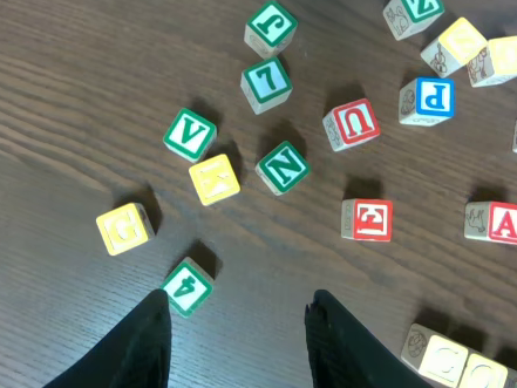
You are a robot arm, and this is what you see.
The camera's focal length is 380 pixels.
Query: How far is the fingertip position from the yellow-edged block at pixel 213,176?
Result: 7.4in.
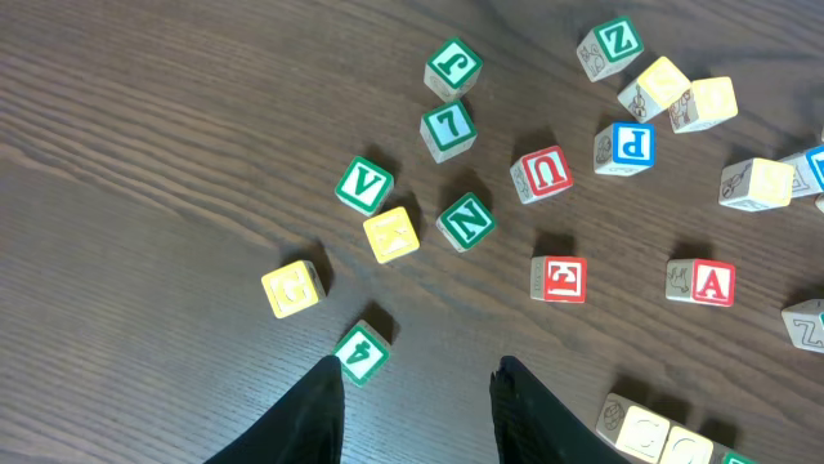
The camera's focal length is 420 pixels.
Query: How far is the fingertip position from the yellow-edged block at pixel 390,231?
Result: 7.5in.
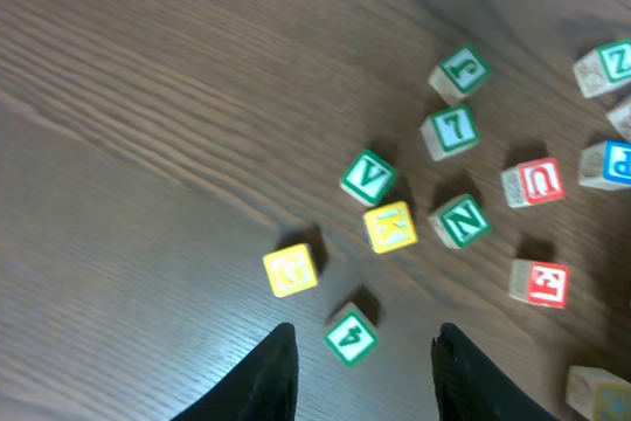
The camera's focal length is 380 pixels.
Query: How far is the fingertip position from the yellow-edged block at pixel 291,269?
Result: 6.8in.
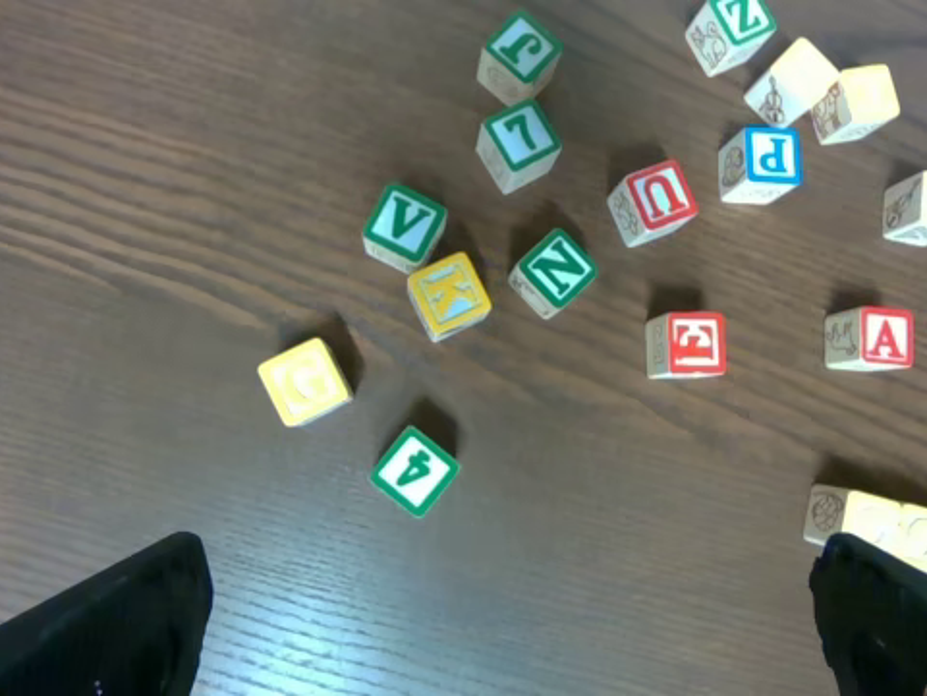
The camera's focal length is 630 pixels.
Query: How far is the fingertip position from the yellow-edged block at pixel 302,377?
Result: 7.9in.
